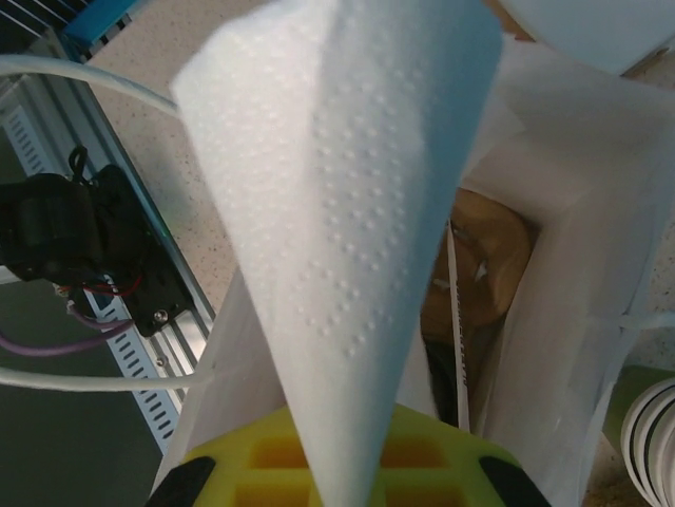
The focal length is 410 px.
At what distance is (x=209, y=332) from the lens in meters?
0.440

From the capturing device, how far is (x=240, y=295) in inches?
6.34

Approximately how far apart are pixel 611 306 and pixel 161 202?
0.447m

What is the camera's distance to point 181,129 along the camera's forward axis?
46.8 centimetres

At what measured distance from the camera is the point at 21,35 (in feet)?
1.701

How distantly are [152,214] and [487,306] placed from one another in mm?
371

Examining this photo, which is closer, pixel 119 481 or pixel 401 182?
pixel 401 182

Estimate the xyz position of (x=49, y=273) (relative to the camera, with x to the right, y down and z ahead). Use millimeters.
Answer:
(-242, 13, 341)

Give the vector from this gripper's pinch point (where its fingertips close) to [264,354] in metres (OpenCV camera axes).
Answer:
(-0.038, 0.012, 0.107)

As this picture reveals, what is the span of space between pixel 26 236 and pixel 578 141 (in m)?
0.379

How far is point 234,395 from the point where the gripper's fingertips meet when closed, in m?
0.106

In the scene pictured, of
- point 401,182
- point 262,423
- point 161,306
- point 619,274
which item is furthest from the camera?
point 161,306

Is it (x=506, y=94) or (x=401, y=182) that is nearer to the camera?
(x=401, y=182)

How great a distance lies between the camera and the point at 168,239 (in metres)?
0.462

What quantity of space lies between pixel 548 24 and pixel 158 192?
41.2 cm

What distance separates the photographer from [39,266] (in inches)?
13.18

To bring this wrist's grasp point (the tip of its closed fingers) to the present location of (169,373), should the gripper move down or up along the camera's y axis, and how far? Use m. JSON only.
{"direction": "down", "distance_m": 0.092}

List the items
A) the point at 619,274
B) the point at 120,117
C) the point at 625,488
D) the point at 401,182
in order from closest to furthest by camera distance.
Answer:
the point at 401,182, the point at 619,274, the point at 625,488, the point at 120,117

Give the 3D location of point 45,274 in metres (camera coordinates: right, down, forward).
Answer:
(-0.246, 0.014, 0.342)

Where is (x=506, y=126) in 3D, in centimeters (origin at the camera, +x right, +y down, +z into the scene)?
(7.3, -5.7, 17.8)

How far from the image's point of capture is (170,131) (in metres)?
0.470

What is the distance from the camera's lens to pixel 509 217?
34.1cm

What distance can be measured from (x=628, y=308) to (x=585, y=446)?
0.145 feet

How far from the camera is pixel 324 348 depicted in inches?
2.07

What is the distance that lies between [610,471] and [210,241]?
42.4 centimetres

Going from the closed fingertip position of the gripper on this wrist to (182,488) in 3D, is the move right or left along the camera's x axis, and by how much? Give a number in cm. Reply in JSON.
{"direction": "left", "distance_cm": 2.2}

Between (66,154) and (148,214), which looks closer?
(148,214)
